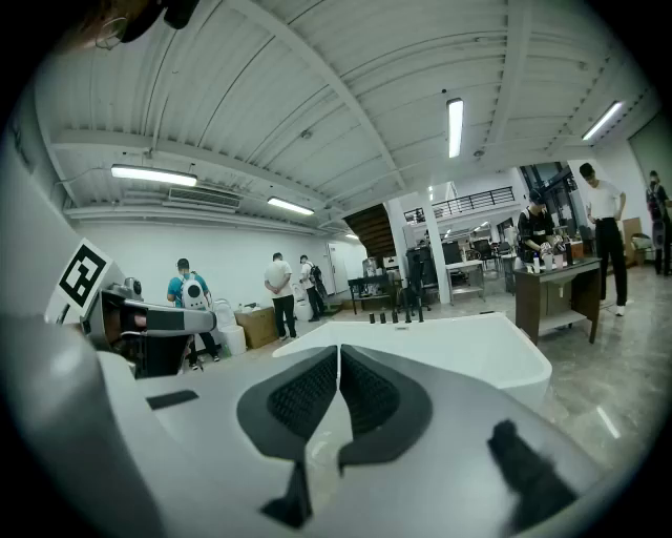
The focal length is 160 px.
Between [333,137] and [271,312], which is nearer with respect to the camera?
[333,137]

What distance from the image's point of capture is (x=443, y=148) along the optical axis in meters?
2.20

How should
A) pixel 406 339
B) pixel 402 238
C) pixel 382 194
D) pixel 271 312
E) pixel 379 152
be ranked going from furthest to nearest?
pixel 402 238 > pixel 382 194 > pixel 271 312 > pixel 379 152 > pixel 406 339

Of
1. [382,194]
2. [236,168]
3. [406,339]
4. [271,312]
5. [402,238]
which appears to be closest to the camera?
[406,339]

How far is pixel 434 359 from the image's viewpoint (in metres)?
1.00

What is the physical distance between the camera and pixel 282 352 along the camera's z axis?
108.1cm

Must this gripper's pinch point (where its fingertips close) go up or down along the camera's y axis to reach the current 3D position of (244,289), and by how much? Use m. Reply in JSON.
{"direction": "down", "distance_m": 0.428}

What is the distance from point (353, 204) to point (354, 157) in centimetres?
178.5

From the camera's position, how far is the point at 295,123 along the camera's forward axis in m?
1.51

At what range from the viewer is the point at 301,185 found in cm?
297.5

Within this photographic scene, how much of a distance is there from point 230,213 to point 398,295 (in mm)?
4264

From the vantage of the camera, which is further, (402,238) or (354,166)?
(402,238)

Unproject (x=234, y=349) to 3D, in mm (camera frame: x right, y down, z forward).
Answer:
(-1796, 1391, 2281)

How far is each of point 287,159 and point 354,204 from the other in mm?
2355

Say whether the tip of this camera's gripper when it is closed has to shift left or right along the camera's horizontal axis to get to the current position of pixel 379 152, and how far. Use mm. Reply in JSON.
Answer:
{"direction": "right", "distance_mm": 705}

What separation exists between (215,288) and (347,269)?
4.80 meters

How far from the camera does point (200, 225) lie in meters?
2.65

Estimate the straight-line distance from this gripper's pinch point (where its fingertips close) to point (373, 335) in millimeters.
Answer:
1303

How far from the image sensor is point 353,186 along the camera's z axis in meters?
3.42

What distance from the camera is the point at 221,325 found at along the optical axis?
2533mm

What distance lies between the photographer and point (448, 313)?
2490 millimetres

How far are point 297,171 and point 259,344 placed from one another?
3.21 metres

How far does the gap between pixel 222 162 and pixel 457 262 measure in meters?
4.90

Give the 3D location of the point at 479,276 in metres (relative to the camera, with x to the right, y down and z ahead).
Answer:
(3.008, 0.174, 2.755)

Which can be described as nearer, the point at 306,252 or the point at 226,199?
the point at 226,199

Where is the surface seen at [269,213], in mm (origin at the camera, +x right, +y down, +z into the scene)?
(-1880, -1484, 3967)

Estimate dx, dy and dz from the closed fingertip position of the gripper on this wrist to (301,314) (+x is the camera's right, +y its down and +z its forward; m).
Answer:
(-0.994, 1.190, 4.033)
